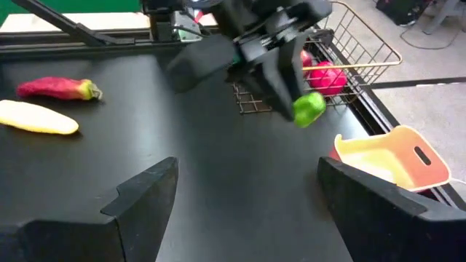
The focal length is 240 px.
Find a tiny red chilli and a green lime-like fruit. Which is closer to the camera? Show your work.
Tiny red chilli: at (63, 88), depth: about 39.6 cm
Green lime-like fruit: at (309, 106), depth: about 22.0 cm
Depths: 22.0 < 39.6
Answer: green lime-like fruit
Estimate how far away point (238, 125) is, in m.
0.422
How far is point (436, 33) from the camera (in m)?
2.551
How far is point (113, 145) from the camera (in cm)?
37.0
